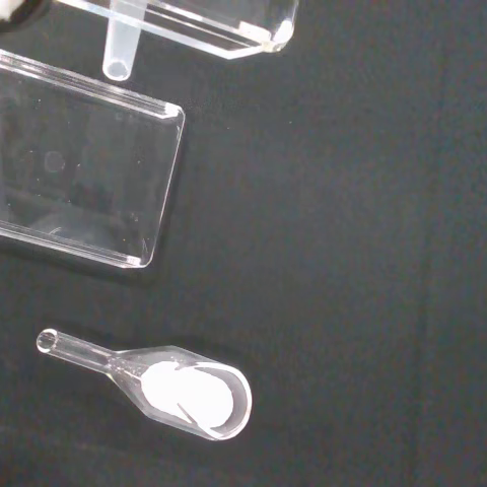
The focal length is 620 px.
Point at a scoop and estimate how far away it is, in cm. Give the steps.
Location: (191, 393)
Endpoints: (39, 337), (248, 413)
Size in pixels = sqrt((248 - 39)^2 + (413 - 337)^2) = 222 px
Real size ≈ 10.9 cm
Depth = focal length * real size / size in pixels = 620 * 10.9 / 222 = 30.4 cm
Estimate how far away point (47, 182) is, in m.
0.325
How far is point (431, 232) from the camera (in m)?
0.374
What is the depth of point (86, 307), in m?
0.313
